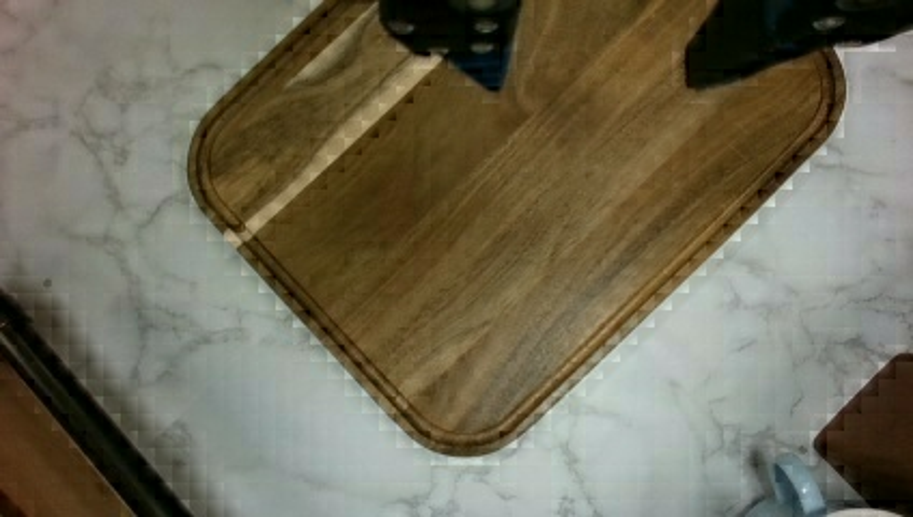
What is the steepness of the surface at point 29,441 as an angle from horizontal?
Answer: around 70°
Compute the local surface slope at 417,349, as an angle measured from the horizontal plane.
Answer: around 1°
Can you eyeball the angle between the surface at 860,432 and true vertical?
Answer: around 17°
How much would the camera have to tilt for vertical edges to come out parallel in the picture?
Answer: around 84°
